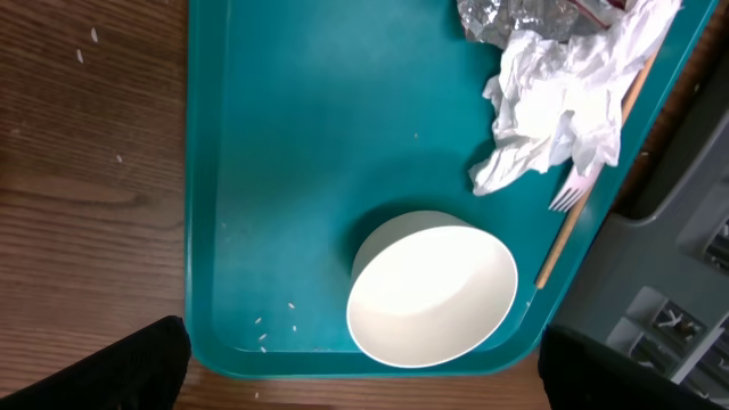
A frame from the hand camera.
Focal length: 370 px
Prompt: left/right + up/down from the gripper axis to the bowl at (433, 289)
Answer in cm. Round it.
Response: right: 6 cm, then down: 12 cm

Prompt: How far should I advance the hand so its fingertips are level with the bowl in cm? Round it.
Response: around 17 cm

